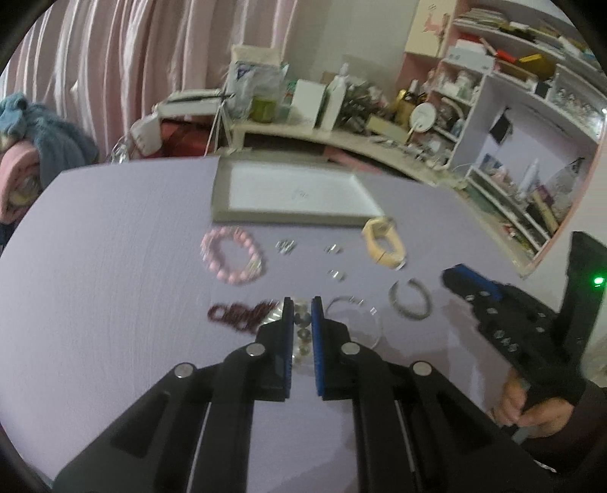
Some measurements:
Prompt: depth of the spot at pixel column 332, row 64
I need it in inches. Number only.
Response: 35.9

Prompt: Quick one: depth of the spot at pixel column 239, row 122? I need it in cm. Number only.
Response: 69.6

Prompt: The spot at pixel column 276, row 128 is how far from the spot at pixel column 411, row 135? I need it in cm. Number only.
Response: 71.4

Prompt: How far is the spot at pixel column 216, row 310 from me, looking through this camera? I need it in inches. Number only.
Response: 8.6

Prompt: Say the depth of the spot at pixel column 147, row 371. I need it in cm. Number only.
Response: 15.4

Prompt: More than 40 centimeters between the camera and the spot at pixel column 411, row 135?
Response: Yes.

